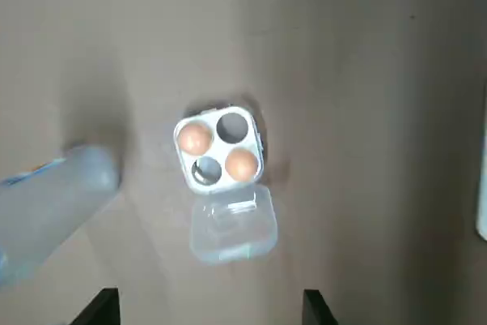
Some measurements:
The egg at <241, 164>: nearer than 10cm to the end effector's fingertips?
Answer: Nope
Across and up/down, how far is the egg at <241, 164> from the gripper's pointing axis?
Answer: Right 1.9cm; up 5.5cm
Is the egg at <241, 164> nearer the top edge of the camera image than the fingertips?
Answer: Yep
